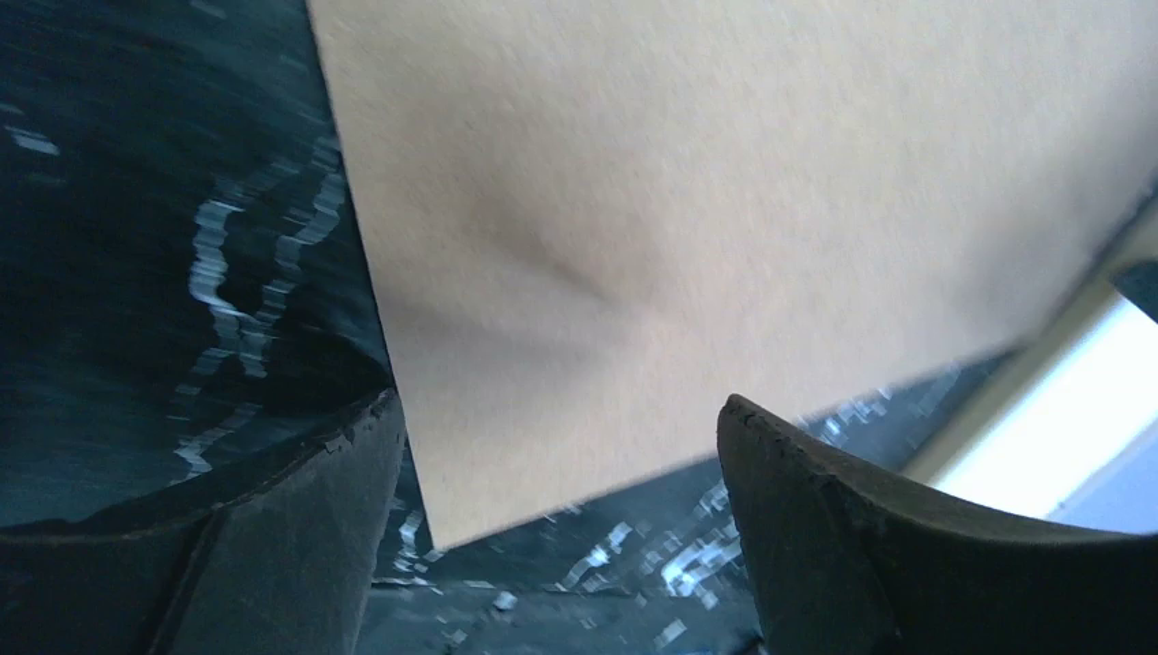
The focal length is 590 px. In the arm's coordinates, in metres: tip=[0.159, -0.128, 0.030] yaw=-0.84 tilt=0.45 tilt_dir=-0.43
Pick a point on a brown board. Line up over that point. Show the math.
Brown board: pixel (761, 198)
Where the gripper would land: (533, 360)
Gap right in the picture ≈ 0.065 m
Gap up in the picture ≈ 0.036 m
Picture right, in the arm's axes = (cos(yaw), sin(yaw)) = (cos(-0.84), sin(-0.84)) = (0.667, -0.745)
Picture up, in the arm's axes = (-sin(yaw), cos(yaw)) = (0.745, 0.667)
Move = gap right × picture right + gap up × picture up = 0.065 × (0.667, -0.745) + 0.036 × (0.745, 0.667) = (0.070, -0.024) m
Goal = tip + move = (0.159, -0.128) + (0.070, -0.024) = (0.229, -0.152) m
Distance to move = √(0.070² + (-0.024)²) = 0.074 m
Already lined up (within 0.02 m)? 0.074 ≥ 0.02, so no
